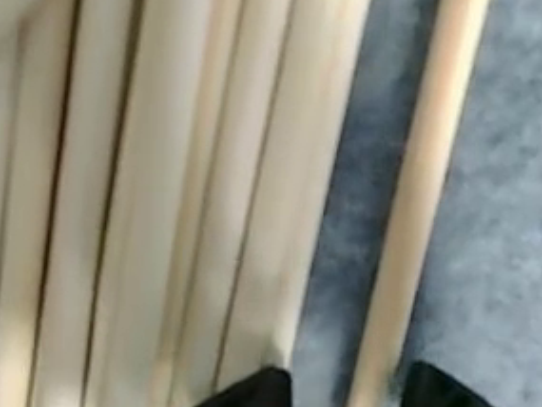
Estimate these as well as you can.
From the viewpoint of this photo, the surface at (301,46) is 11 cm away.
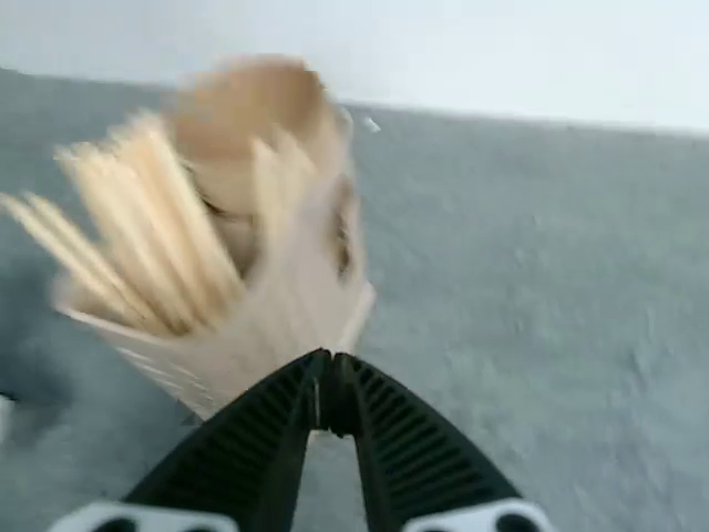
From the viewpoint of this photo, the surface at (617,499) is 27 cm away.
